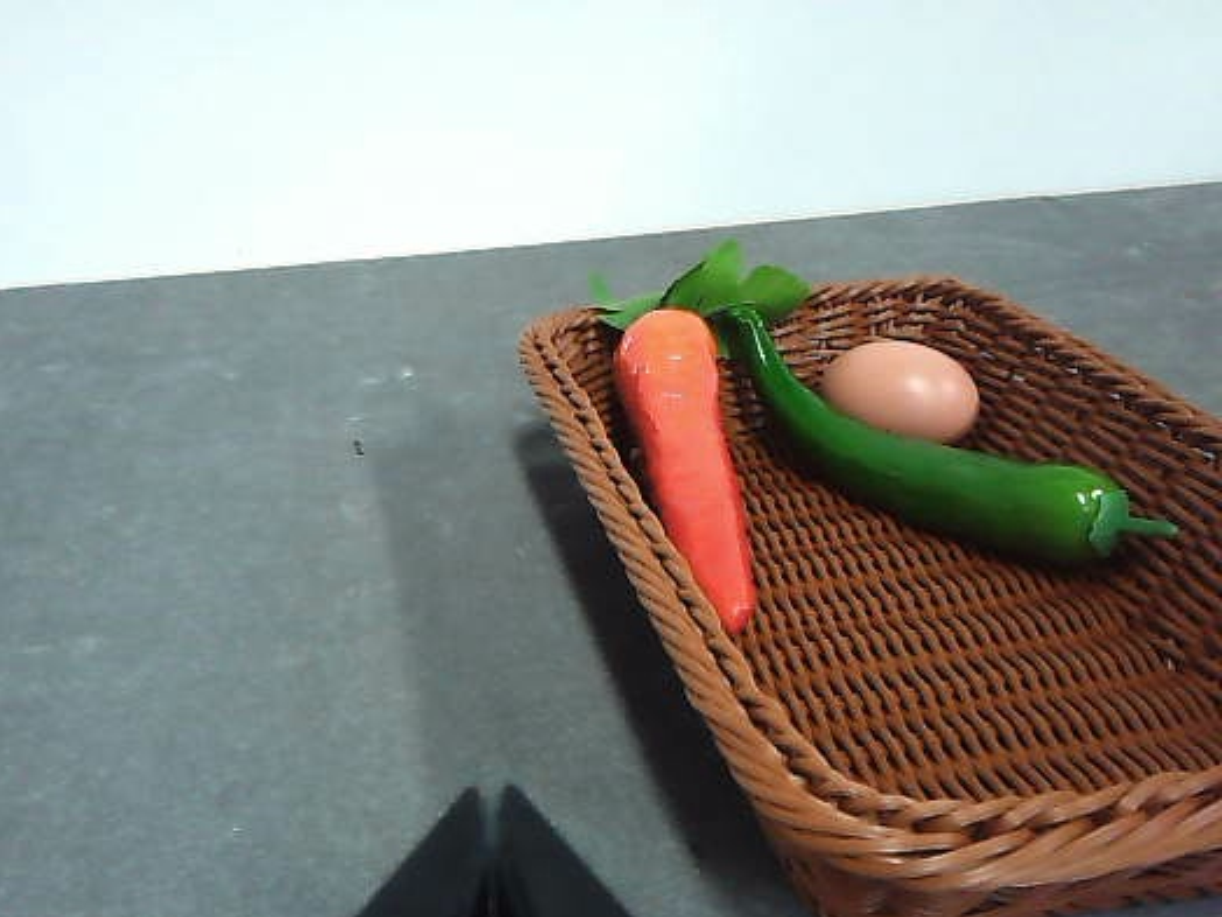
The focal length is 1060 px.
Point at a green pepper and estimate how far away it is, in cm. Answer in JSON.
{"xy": [919, 474], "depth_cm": 36.9}
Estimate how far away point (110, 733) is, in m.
0.326
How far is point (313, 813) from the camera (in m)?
0.295
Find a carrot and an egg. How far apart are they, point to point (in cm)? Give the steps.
Carrot: at (686, 456), depth ≈ 36.2 cm
Egg: at (901, 388), depth ≈ 40.3 cm
Gap in the image plane ≈ 9.3 cm
Depth gap = 40.3 − 36.2 = 4.1 cm
Total distance = √(gap in the image plane² + depth gap²) = √(9.3² + 4.1²) = 10.2 cm
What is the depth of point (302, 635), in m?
0.364
